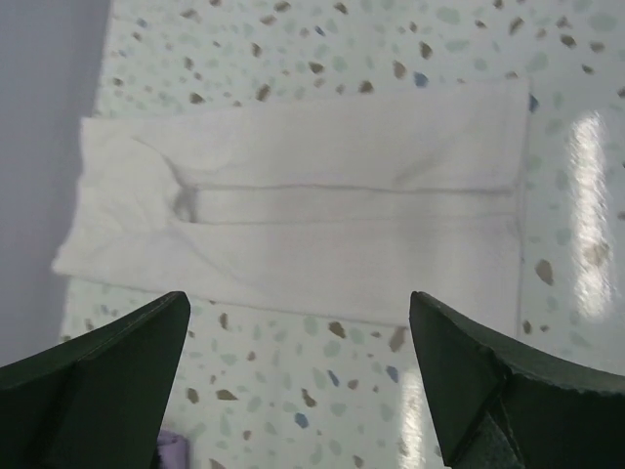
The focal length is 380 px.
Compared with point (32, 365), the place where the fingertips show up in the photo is higher.
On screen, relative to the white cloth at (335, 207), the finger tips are lower.
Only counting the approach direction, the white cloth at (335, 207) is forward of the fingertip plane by 20.2cm.
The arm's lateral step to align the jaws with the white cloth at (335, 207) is 2.7cm to the right.
